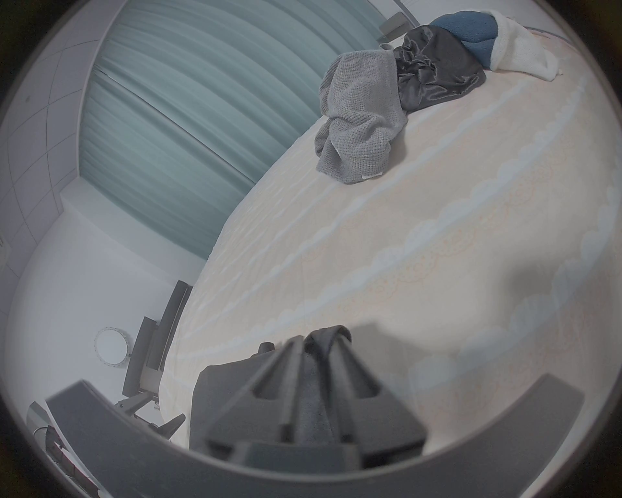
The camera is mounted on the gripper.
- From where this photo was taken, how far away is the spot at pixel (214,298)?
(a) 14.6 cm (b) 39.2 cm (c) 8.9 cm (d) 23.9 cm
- b
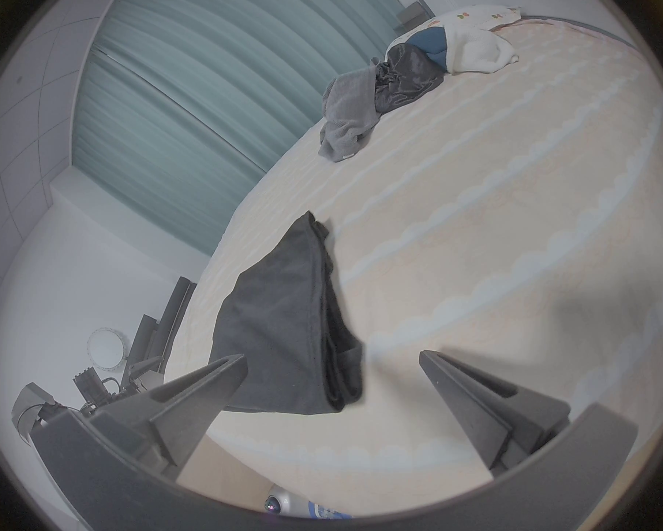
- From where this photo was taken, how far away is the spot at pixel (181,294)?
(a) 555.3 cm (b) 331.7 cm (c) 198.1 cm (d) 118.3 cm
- c
